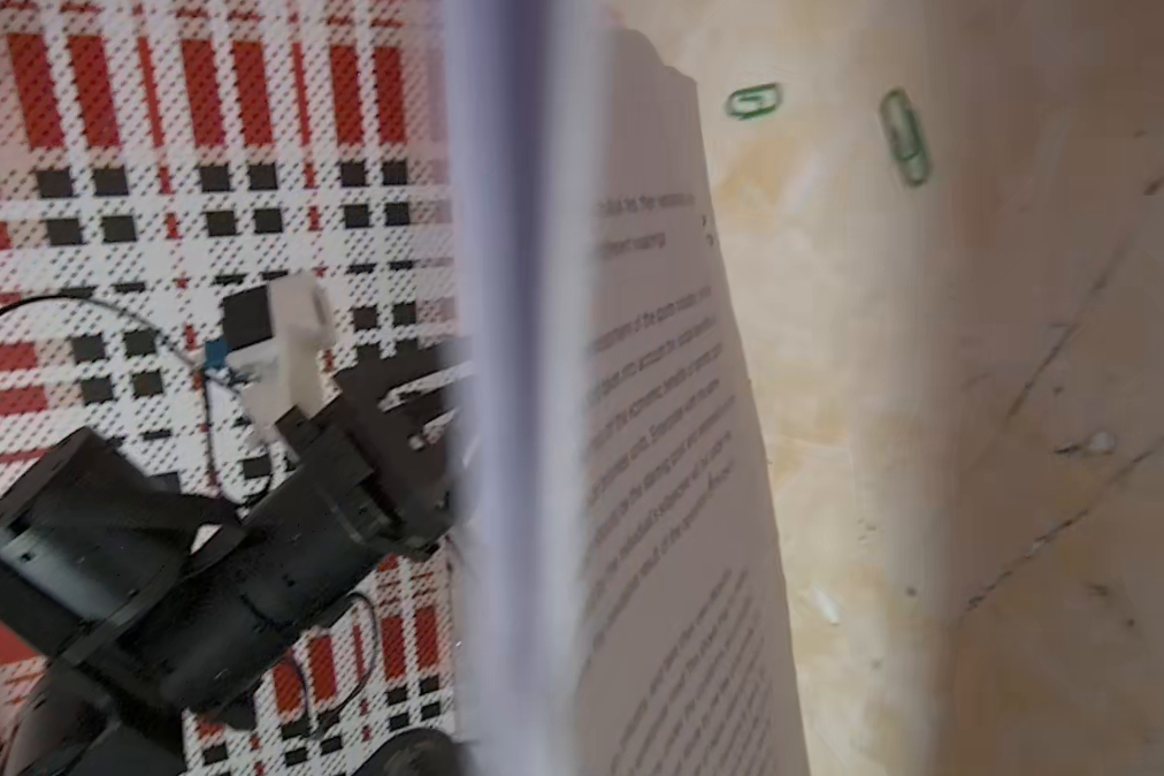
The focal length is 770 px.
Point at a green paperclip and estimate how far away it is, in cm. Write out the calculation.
Pixel: (903, 129)
Edges: (890, 91), (920, 184)
Apparent size = sqrt((920 - 890)^2 + (184 - 91)^2) = 98 px
Real size: about 2.8 cm
Depth = focal length * real size / apparent size = 770 * 2.8 / 98 = 22.0 cm
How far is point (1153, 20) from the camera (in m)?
0.171
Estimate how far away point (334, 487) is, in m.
0.320
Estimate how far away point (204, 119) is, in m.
0.569
